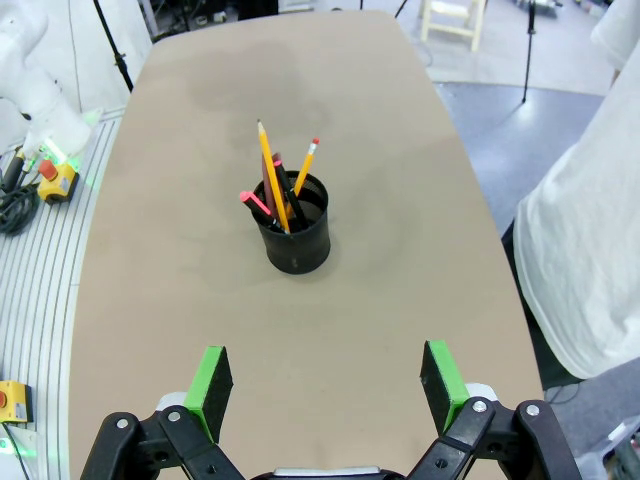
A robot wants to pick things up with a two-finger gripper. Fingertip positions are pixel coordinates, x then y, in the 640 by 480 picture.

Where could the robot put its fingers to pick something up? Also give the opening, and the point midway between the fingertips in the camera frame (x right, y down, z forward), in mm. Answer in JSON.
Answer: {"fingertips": [[247, 159], [319, 174]], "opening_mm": 81, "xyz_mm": [-39, -86, 367]}

